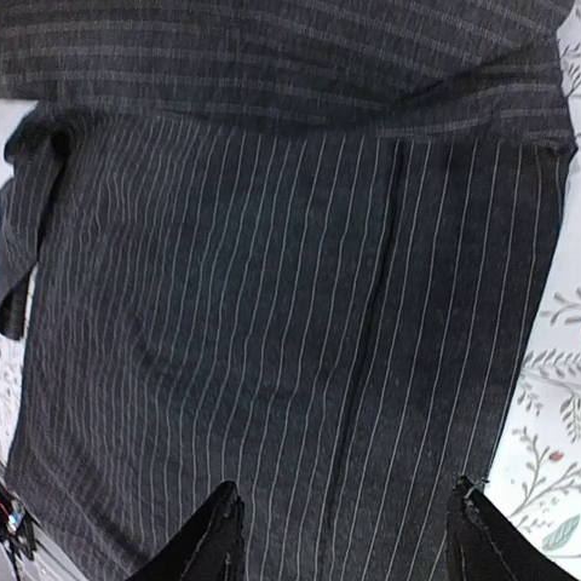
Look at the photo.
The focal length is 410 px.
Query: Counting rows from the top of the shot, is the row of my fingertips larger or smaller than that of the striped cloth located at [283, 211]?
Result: Larger.
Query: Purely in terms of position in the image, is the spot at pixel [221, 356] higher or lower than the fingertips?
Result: Higher.
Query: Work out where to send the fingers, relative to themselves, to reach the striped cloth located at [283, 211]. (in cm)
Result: 3.1 cm to the left, then 3.0 cm up, then 16.0 cm forward.
